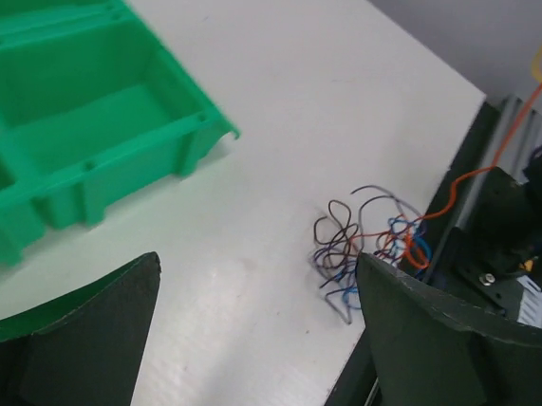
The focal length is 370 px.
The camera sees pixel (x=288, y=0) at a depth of 53.5 cm.
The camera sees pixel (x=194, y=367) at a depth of 26.1 cm.
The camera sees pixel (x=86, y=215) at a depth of 26.4 cm.
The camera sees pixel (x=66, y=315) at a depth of 8.2 cm.
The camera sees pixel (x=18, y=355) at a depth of 6.2 cm.
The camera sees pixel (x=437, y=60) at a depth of 60.1 cm.
